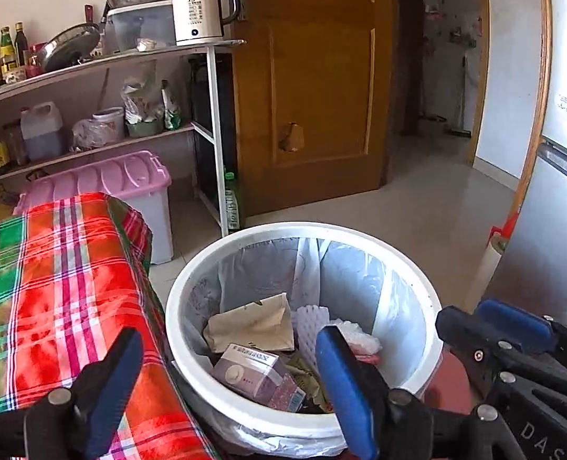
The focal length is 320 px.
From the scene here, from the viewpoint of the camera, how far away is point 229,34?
98.9 centimetres

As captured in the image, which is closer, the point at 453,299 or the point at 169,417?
the point at 169,417

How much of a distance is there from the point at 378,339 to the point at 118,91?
130.7cm

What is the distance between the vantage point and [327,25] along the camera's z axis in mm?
1093

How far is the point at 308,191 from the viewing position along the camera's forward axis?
1.442 meters

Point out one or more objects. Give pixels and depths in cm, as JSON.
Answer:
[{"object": "white bin", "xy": [416, 291], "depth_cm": 28.8}, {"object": "wooden door", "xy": [312, 44], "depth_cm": 111.1}, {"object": "purple carton", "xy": [254, 372], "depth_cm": 21.7}, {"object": "pink-lidded box", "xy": [106, 180], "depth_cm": 92.3}, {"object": "crumpled beige paper bag", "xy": [254, 322], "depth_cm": 31.7}]

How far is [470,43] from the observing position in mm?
2639

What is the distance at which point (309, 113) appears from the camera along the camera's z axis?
4.135 feet

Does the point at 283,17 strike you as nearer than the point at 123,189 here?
No

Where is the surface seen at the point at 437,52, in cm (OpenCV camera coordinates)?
(159.0, -173.5, 257.8)

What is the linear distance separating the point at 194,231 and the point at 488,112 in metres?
2.181

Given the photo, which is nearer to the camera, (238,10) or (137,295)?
(137,295)

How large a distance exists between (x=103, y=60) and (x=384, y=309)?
0.884m

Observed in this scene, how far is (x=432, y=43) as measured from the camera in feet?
8.202

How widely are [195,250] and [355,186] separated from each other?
0.851 m

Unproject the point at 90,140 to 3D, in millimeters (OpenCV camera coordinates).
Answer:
(-693, -341, 998)

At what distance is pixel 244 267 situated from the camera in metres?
0.352

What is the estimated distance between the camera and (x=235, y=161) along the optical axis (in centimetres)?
126.4
